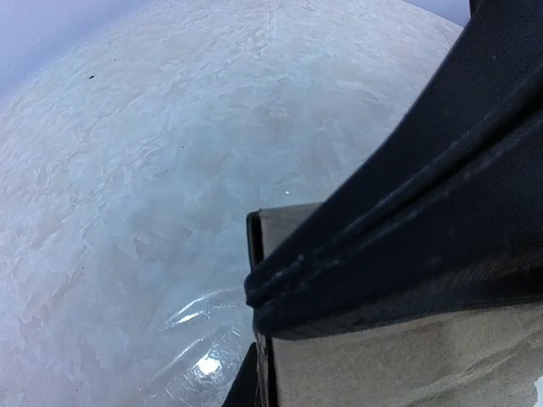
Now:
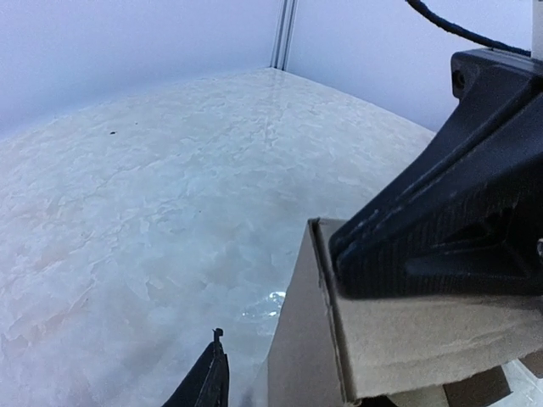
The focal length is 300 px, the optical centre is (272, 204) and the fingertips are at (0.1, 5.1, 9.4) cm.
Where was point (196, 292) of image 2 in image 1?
[182, 241]
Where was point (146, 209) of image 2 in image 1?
[128, 155]
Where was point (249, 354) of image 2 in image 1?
[238, 308]
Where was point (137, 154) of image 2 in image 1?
[117, 95]
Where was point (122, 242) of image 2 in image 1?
[108, 199]
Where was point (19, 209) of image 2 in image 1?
[13, 188]
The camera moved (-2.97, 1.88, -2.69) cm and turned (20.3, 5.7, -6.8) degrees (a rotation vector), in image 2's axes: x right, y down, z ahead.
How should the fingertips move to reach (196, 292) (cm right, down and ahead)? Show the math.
In image 1: (182, 241)
Lens distortion: small
With the camera's turn undone = (182, 241) rotated by (-20.3, -5.7, 6.8) degrees = (124, 347)
Shift in x = 124 - 196 = -72 px
Pixels from centre = 124 - 272 = -148 px
Depth = (focal length * move right - pixels from centre * move ahead) / shift = (300 * (-2.97) - (-148) * (-2.69)) / (-72) = (-891 - 398.12) / (-72) = -1289.12 / (-72) = 17.9 cm
Right of the camera ≈ -4.8 cm
Down from the camera ≈ 5.5 cm
Offset = (right, down, depth) - fingertips = (-4.8, 5.5, 17.9) - (0.1, 5.1, 9.4) = (-4.9, 0.4, 8.5) cm
Is that point where the fingertips would close? no
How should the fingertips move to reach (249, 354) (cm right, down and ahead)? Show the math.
In image 1: (238, 308)
Lens distortion: too large to triangulate
Depth ≈ 15.3 cm
Right of the camera ≈ -1.3 cm
Down from the camera ≈ 8.4 cm
Offset = (right, down, depth) - fingertips = (-1.3, 8.4, 15.3) - (0.1, 5.1, 9.4) = (-1.4, 3.3, 5.9) cm
Is that point where the fingertips would close? no
